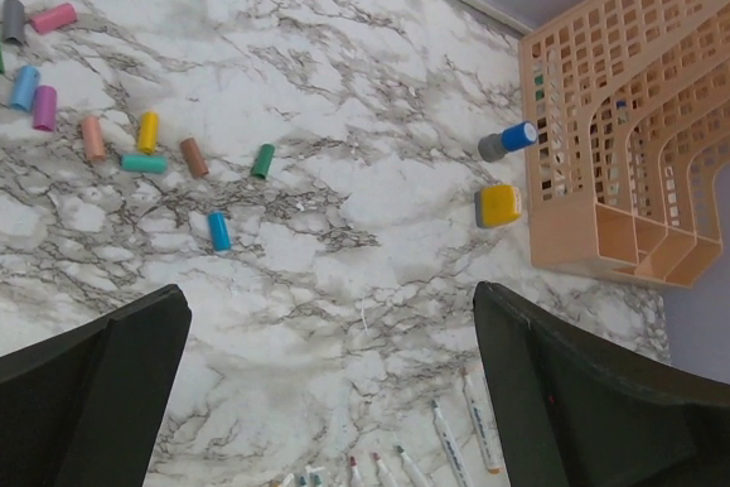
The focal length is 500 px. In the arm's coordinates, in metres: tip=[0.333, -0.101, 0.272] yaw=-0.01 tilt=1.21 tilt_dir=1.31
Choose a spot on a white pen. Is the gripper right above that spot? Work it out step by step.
White pen: pixel (451, 447)
Going straight down, the gripper lands at: (152, 336)
Error right in the picture ≈ 0.284 m
Error up in the picture ≈ -0.101 m
Picture right, in the arm's axes = (cos(yaw), sin(yaw)) = (cos(-0.01), sin(-0.01)) = (1.000, -0.010)
Picture up, in the arm's axes = (-sin(yaw), cos(yaw)) = (0.010, 1.000)
Move = error right × picture right + error up × picture up = 0.284 × (1.000, -0.010) + (-0.101) × (0.010, 1.000) = (0.283, -0.104) m
Target = tip + move = (0.333, -0.101) + (0.283, -0.104) = (0.616, -0.205) m
Distance to move = √(0.283² + (-0.104)²) = 0.302 m
Lined up (within 0.02 m)? 0.302 ≥ 0.02, so no
